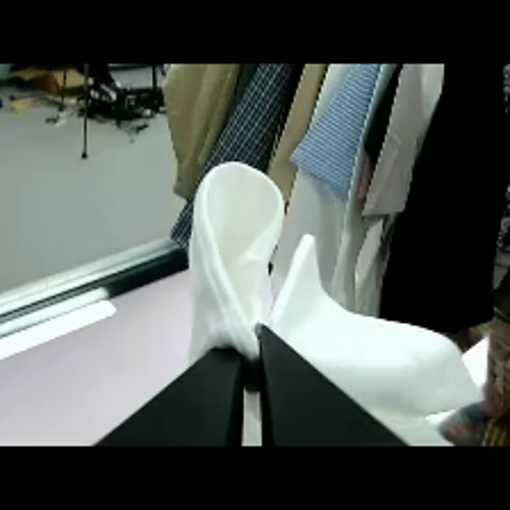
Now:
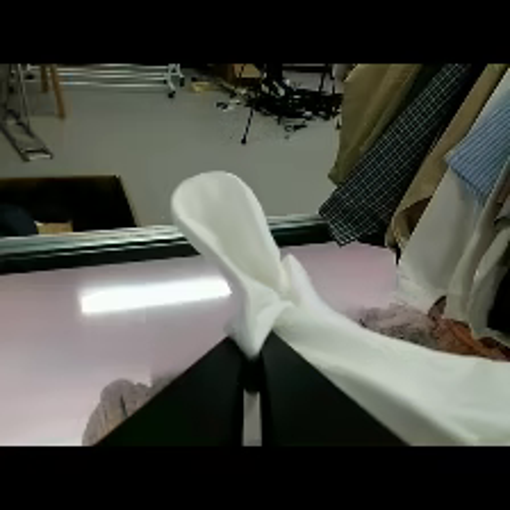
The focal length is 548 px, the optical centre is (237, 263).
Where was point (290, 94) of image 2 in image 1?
[124, 95]
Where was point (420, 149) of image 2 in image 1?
[262, 150]
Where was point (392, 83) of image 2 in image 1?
[215, 81]
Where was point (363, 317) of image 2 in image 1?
hidden
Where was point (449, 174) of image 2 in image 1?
[301, 175]
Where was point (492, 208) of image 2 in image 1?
[355, 204]
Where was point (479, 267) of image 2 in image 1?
[357, 269]
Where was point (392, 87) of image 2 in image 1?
[216, 86]
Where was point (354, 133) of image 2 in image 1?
[188, 142]
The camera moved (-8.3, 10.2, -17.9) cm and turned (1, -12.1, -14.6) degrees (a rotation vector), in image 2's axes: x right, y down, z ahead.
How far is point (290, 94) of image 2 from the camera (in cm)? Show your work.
Match in image 1: (124, 95)
Lens distortion: small
With the camera's turn undone = (124, 95) rotated by (-1, 12.1, 14.6) degrees = (284, 99)
Parallax in x = 284 - 290 = -6 px, too small to triangulate
Depth ~ 522.2 cm
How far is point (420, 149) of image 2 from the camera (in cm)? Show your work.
Match in image 1: (262, 150)
Lens distortion: small
With the camera's turn undone = (262, 150) rotated by (-1, 12.1, 14.6) degrees = (407, 181)
Parallax in y = 181 - 149 = 32 px
Pixels from centre = 181 - 263 = -82 px
Depth = (focal length * move down - pixels from centre * move ahead) / parallax = (548 * 10.2 - (-82) * (-17.9)) / 32 = (5589.6 - 1467.8) / 32 = 4121.8 / 32 = 128.8 cm
